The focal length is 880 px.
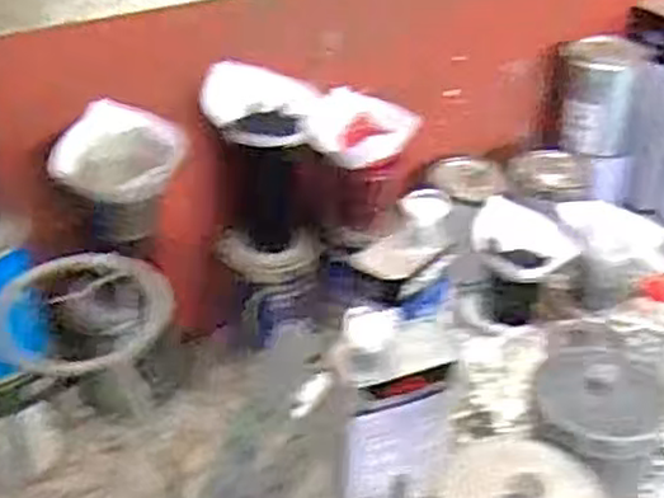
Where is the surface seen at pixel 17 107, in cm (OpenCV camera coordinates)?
(-27.3, -12.3, 77.4)

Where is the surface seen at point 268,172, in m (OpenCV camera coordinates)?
(-0.068, -0.083, 0.953)

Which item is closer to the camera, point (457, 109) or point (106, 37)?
point (106, 37)

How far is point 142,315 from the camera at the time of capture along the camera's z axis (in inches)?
36.61

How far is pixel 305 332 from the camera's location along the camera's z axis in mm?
1022

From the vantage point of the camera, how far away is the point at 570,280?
1131 millimetres

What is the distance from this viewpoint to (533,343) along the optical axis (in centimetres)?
103.7

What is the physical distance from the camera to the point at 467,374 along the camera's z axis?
96.8cm

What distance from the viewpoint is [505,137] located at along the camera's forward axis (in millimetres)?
1169

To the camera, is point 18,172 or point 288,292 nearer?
point 18,172

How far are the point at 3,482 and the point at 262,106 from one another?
44.8 centimetres

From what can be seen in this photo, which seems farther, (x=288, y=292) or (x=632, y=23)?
(x=632, y=23)

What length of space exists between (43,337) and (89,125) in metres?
0.210

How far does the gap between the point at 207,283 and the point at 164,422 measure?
157 mm

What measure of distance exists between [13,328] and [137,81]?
0.845 ft

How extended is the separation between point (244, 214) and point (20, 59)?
288 mm

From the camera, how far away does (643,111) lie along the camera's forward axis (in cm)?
118.1

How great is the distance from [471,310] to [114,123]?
1.530 feet

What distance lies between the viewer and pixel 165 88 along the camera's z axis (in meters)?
0.859

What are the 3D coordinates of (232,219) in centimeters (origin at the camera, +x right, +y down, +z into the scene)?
(-10.7, -3.2, 95.6)

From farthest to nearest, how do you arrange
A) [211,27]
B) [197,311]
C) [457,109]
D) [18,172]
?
[457,109] → [197,311] → [211,27] → [18,172]

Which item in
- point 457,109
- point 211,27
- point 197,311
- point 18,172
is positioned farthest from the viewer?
point 457,109

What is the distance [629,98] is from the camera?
1.147 metres
